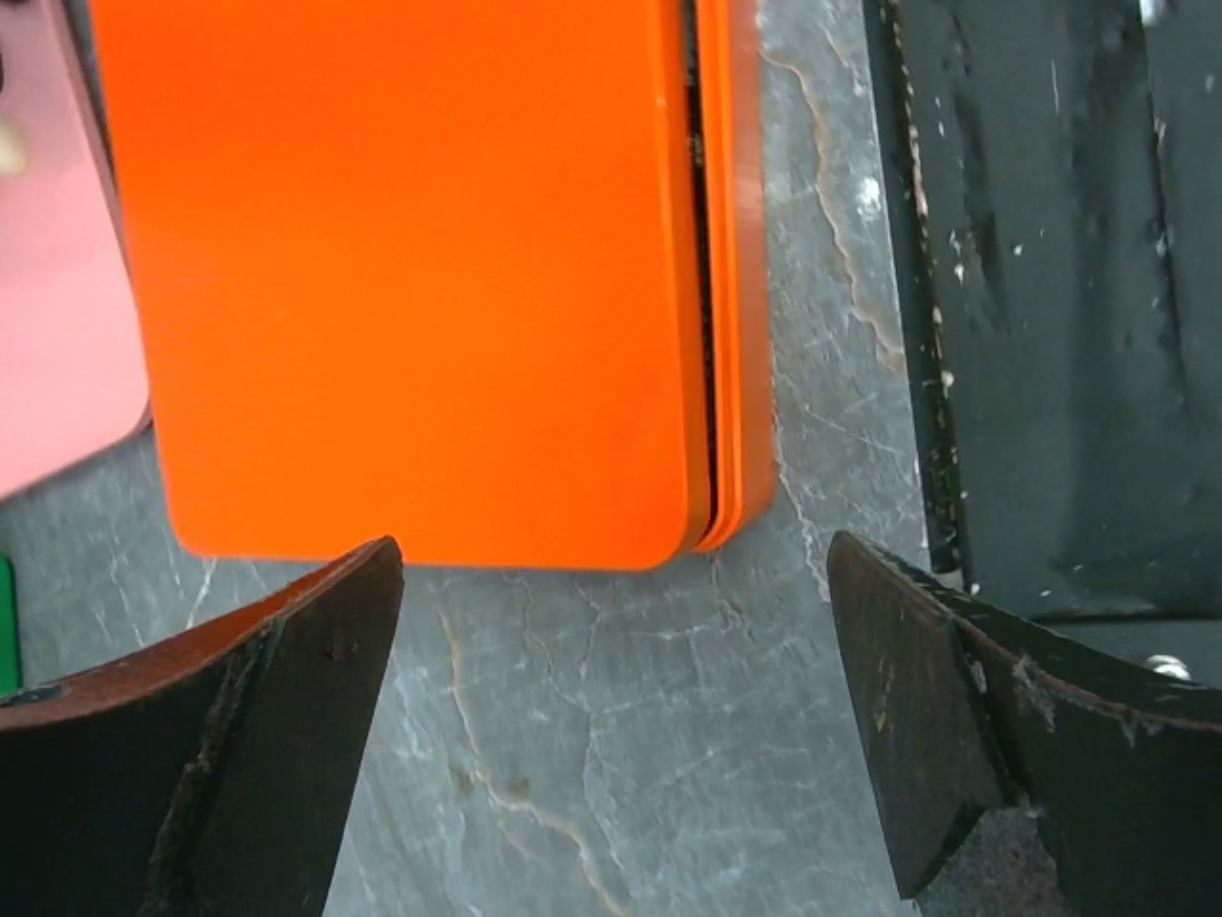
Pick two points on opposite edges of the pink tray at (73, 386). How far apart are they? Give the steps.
True span ~ 19.3 cm
Opposite edges: (74, 54), (74, 461)
Span in pixels = 461 - 54 = 407 px
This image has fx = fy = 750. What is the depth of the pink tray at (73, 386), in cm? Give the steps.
Distance = focal length * true span / span in pixels = 750 * 19.3 / 407 = 35.6 cm
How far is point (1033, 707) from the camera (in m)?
0.08
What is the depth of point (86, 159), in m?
0.35
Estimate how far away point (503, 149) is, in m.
0.20
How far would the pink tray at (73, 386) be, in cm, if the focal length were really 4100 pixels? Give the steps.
Distance = focal length * true span / span in pixels = 4100 * 19.3 / 407 = 194.4 cm
